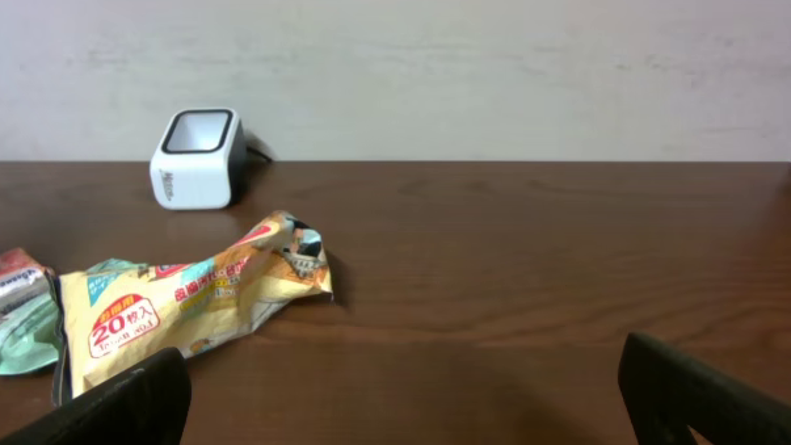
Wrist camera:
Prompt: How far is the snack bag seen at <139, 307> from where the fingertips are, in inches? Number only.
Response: 9

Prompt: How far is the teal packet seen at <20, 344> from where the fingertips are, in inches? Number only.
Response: 13

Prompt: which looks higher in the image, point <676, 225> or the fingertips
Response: point <676, 225>

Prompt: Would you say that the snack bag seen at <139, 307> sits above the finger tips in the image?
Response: yes

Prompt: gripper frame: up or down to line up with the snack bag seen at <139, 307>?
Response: down

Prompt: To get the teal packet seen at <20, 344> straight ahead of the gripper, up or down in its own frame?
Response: down

